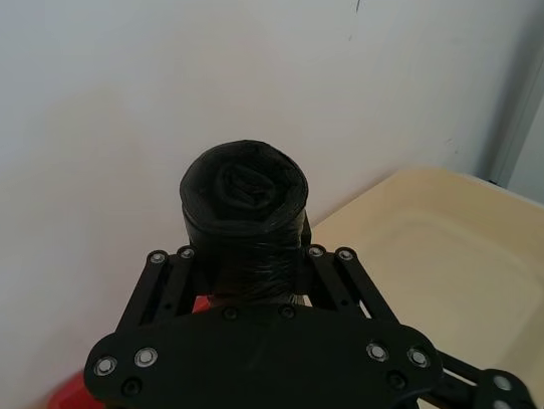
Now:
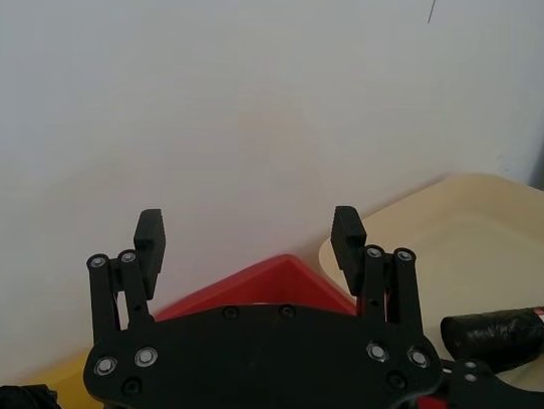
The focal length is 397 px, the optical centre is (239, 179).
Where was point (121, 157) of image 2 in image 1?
out of view
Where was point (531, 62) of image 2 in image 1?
[478, 39]
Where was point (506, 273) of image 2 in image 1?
[458, 275]
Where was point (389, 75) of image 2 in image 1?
[316, 78]
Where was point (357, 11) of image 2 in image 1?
[264, 9]
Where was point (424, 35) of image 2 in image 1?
[353, 26]
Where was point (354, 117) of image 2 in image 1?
[278, 130]
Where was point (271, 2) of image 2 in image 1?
[139, 12]
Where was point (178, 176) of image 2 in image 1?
[53, 239]
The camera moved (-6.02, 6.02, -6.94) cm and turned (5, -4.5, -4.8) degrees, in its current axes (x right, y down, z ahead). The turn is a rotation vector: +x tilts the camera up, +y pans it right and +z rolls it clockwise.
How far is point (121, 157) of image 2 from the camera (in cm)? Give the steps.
Same point in image 1: out of view, so can't triangulate
Depth by eye ≈ 32.2 cm
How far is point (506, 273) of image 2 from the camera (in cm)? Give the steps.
Same point in image 1: (458, 275)
Lens distortion: small
Corrected for the turn = (458, 275) rotated by (-5, 4.5, 4.8) degrees = (496, 339)
Shift in y = 339 − 273 = 66 px
Pixels from centre = 339 − 179 = 160 px
Depth = (focal length × move down − pixels from centre × move ahead) / shift = (397 × 6.02 − 160 × (-6.94)) / 66 = (2389.94 − (-1110.4)) / 66 = 3500.34 / 66 = 53.0 cm
